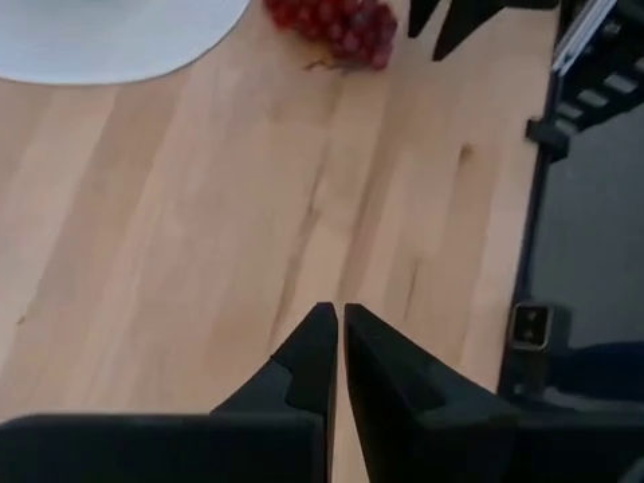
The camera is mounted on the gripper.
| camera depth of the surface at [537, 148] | 19.7 in |
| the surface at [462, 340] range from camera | 16.9 in |
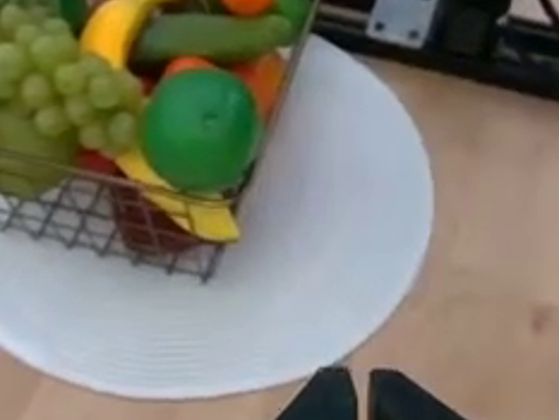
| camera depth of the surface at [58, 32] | 17.6 in |
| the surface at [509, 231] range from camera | 22.8 in |
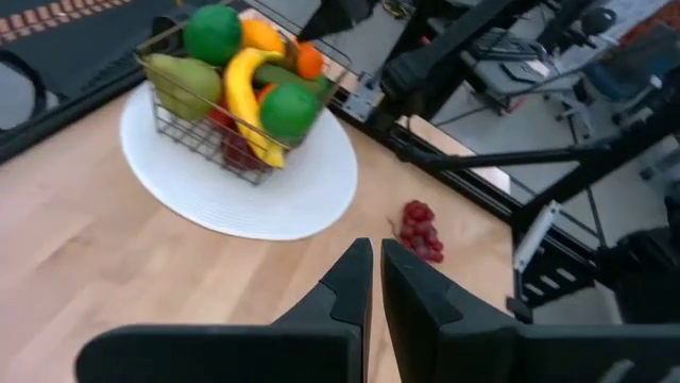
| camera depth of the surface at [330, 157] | 24.1 in |
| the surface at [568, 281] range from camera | 30.3 in |
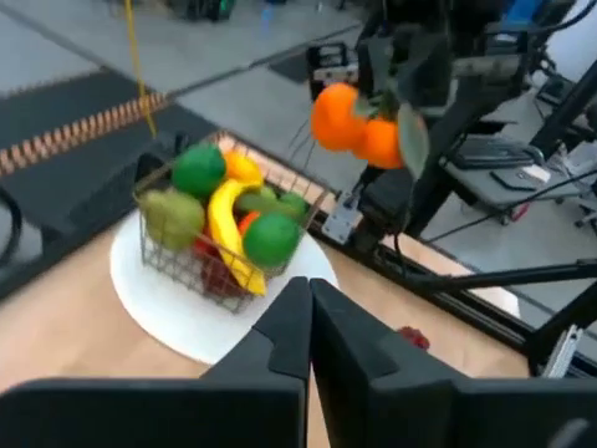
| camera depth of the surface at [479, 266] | 106.3 in |
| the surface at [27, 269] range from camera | 18.9 in |
